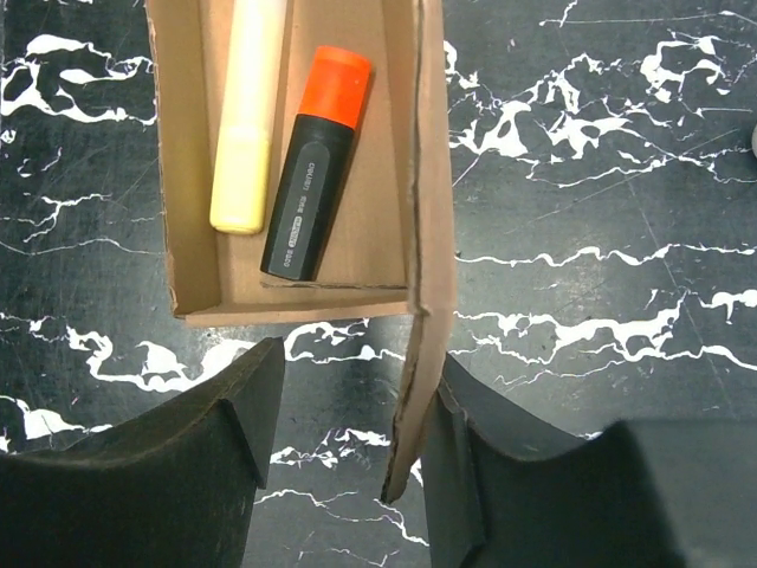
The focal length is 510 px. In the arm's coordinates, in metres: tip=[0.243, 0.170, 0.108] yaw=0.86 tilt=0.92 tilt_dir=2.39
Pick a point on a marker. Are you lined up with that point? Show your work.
Marker: pixel (328, 118)
Where the gripper would land if lowered vertically: (342, 335)
Gap right in the picture ≈ -0.006 m
Gap up in the picture ≈ 0.097 m
Picture right, in the arm's axes = (cos(yaw), sin(yaw)) = (cos(0.86), sin(0.86)) = (0.652, 0.758)
Picture up, in the arm's axes = (-sin(yaw), cos(yaw)) = (-0.758, 0.652)
Move = gap right × picture right + gap up × picture up = -0.006 × (0.652, 0.758) + 0.097 × (-0.758, 0.652) = (-0.077, 0.059) m
New position = tip + move = (0.243, 0.170) + (-0.077, 0.059) = (0.166, 0.229) m
Distance to move = √((-0.077)² + 0.059²) = 0.097 m
Lined up (within 0.02 m)? 0.097 ≥ 0.02, so no
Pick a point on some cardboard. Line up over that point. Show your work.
Cardboard: pixel (387, 271)
Where the gripper would land if lowered vertically: (342, 335)
Gap right in the picture ≈ 0.021 m
Gap up in the picture ≈ 0.030 m
Picture right, in the arm's axes = (cos(yaw), sin(yaw)) = (cos(0.86), sin(0.86)) = (0.652, 0.758)
Picture up, in the arm's axes = (-sin(yaw), cos(yaw)) = (-0.758, 0.652)
Move = gap right × picture right + gap up × picture up = 0.021 × (0.652, 0.758) + 0.030 × (-0.758, 0.652) = (-0.009, 0.035) m
New position = tip + move = (0.243, 0.170) + (-0.009, 0.035) = (0.234, 0.205) m
Distance to move = √((-0.009)² + 0.035²) = 0.036 m
Lined up to begin with (within 0.02 m)? 0.036 ≥ 0.02, so no
